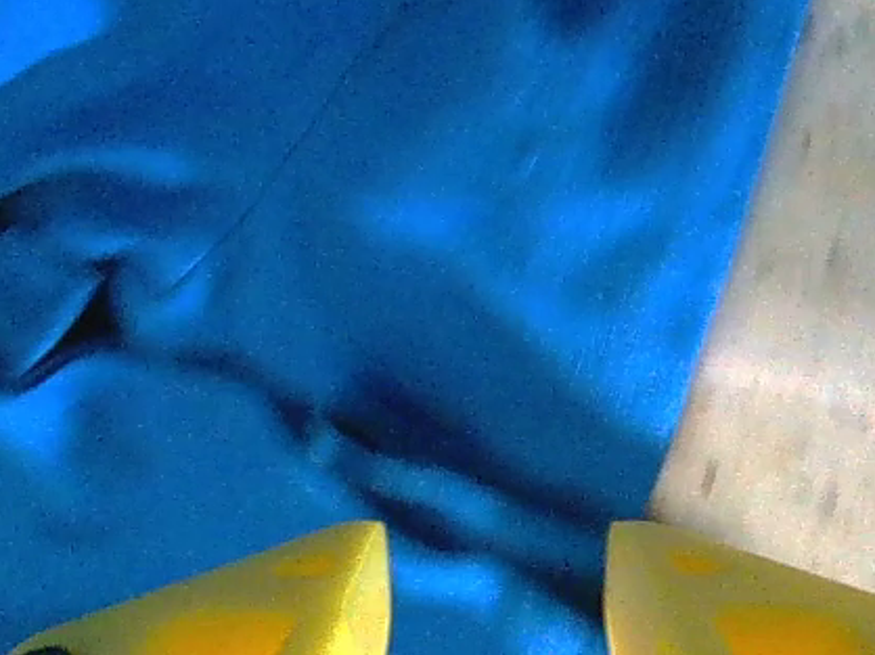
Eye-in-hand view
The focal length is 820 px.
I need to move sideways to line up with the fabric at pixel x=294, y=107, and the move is 3.1 centimetres left.
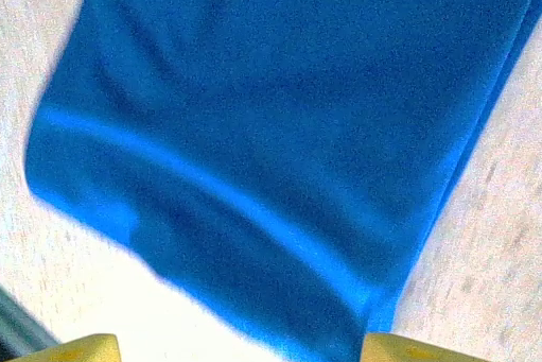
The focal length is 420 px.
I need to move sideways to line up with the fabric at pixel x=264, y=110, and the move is 1.2 centimetres right.
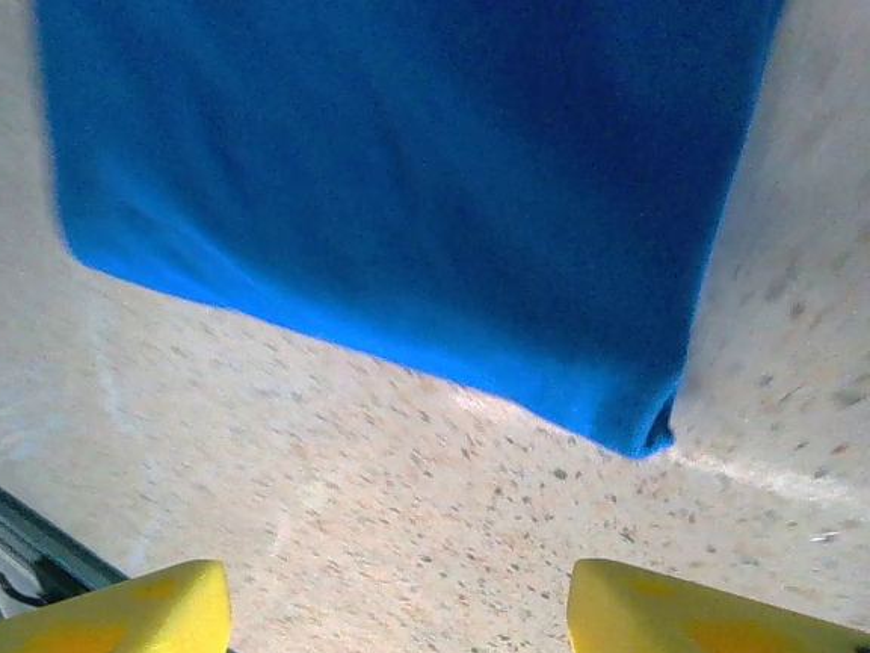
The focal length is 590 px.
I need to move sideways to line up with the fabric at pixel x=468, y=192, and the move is 1.8 centimetres right.
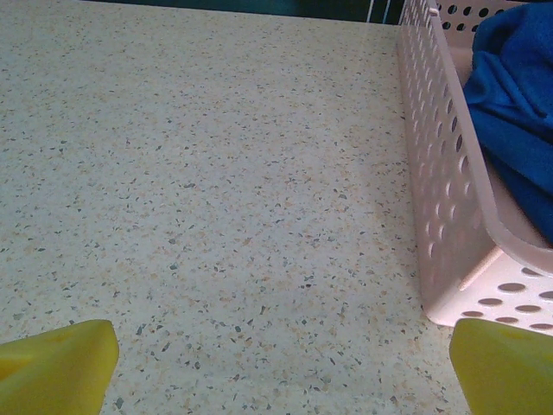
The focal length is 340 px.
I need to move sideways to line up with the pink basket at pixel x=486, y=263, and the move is 6.8 centimetres right.
